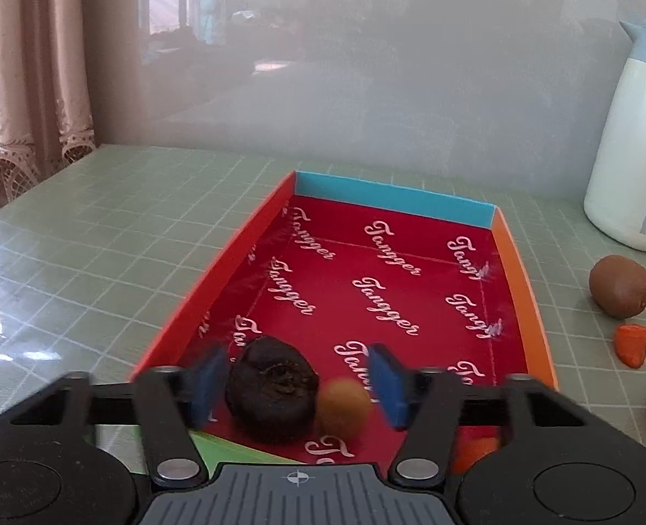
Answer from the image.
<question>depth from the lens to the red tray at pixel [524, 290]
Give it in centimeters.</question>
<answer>That's 20.5 centimeters.</answer>
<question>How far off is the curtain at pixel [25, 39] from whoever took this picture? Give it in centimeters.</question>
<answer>40.4 centimeters from the camera.</answer>
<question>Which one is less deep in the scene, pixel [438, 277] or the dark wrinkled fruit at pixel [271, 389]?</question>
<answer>The dark wrinkled fruit at pixel [271, 389], it seems.</answer>
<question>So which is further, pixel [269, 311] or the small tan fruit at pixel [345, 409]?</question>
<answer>Pixel [269, 311] lies farther out.</answer>
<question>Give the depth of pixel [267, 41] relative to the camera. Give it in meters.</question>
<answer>Around 0.465 meters.</answer>
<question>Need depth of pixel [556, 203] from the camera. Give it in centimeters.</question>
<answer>Depth: 45.4 centimeters.</answer>
